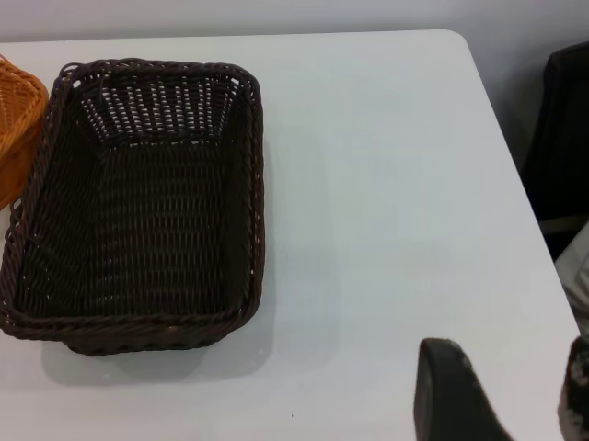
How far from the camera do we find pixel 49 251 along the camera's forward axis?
1.628ft

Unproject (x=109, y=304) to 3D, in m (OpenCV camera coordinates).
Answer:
(-0.168, 0.074, 0.523)

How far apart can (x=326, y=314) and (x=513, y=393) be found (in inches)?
6.87

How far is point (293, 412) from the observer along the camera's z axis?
0.474m

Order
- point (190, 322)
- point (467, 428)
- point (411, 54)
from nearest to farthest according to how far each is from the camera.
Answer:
point (467, 428) → point (190, 322) → point (411, 54)

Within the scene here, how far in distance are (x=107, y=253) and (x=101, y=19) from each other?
0.395 m

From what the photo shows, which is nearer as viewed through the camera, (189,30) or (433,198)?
(433,198)

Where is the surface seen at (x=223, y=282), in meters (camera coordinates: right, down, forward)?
(-0.064, 0.055, 0.538)

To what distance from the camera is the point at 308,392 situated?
48.3 centimetres

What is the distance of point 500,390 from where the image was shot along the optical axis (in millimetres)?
488

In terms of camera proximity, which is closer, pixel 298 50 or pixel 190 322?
pixel 190 322

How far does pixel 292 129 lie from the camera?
0.669m

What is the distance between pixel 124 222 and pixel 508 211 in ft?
1.326

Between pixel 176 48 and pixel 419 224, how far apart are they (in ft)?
1.337

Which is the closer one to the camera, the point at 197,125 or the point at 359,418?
the point at 359,418

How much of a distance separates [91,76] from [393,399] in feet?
1.446

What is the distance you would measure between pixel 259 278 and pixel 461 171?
30.9 cm

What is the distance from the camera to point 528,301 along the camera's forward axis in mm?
539

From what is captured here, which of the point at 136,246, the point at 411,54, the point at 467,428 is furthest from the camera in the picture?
the point at 411,54

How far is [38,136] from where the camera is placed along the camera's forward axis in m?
0.604

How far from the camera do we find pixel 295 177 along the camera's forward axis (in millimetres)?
625

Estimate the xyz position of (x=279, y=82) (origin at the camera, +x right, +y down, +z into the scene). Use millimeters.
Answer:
(-13, -184, 717)

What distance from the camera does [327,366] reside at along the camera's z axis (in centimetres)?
49.7
